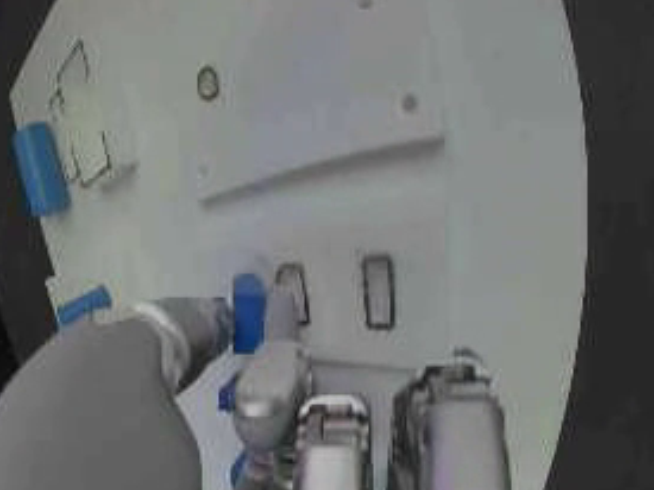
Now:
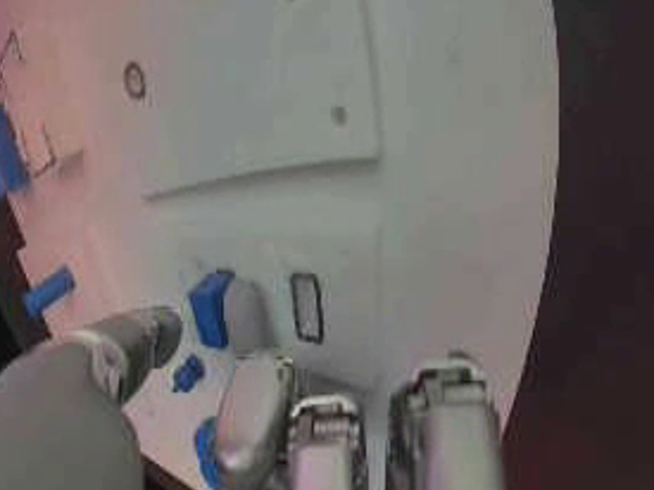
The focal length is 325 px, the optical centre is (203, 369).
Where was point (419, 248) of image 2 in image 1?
[480, 224]
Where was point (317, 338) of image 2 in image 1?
[388, 325]
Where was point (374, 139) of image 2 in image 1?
[440, 123]
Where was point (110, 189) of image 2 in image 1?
[164, 197]
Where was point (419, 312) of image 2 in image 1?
[483, 290]
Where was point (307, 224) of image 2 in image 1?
[378, 209]
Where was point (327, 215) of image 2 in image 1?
[396, 199]
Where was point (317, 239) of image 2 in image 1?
[388, 222]
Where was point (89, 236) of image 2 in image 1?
[132, 253]
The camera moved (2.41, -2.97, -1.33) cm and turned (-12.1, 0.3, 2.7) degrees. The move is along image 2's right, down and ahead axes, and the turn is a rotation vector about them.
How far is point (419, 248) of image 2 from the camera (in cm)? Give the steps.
Match in image 1: (480, 224)
Lens distortion: too large to triangulate
Depth ~ 8.4 cm
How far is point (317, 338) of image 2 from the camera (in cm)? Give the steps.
Match in image 1: (388, 325)
Lens distortion: too large to triangulate
Depth ~ 12.0 cm
